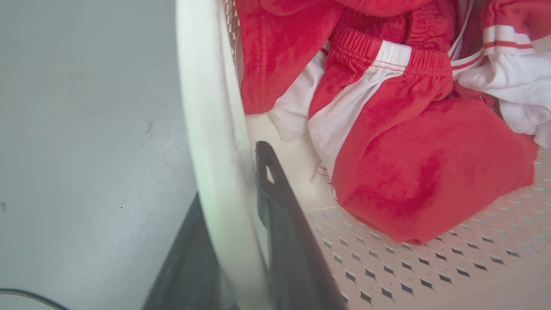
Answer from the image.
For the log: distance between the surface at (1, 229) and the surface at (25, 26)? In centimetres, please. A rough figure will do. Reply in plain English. Close to 32cm.
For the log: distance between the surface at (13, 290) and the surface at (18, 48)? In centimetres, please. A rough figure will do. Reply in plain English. Close to 37cm.
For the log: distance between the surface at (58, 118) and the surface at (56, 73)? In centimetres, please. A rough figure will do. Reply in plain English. Close to 7cm.
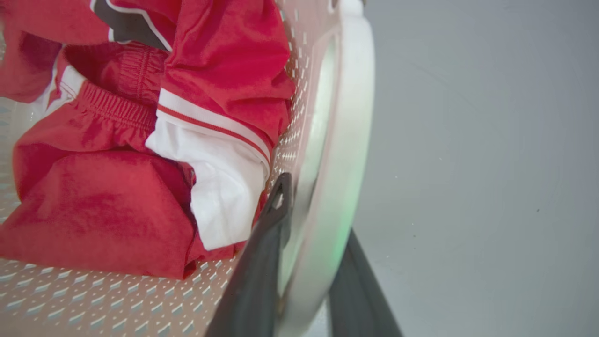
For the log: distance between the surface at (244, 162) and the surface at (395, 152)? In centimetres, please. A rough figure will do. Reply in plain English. Close to 17cm.
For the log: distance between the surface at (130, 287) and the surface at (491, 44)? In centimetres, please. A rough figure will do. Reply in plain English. Close to 42cm.
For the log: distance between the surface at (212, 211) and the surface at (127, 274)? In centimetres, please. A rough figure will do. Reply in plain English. Close to 8cm.
